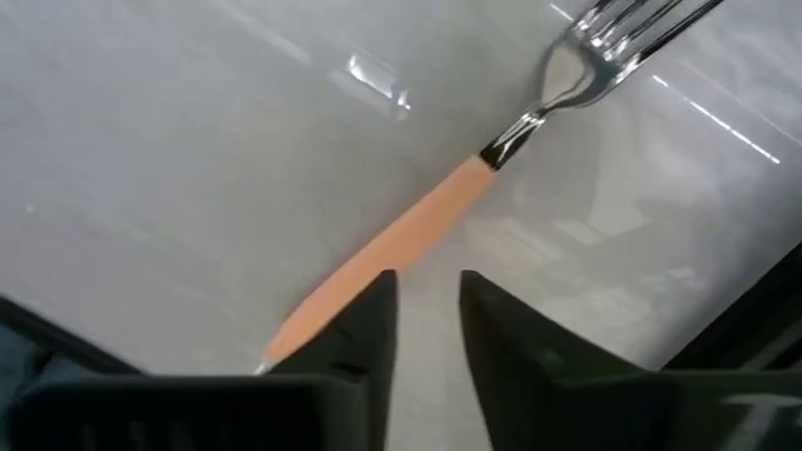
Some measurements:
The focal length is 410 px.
From the fingertips, how far forward (along the gripper axis) is the fork at <426, 226>? Report lengths in cm. Just the number.

4.5

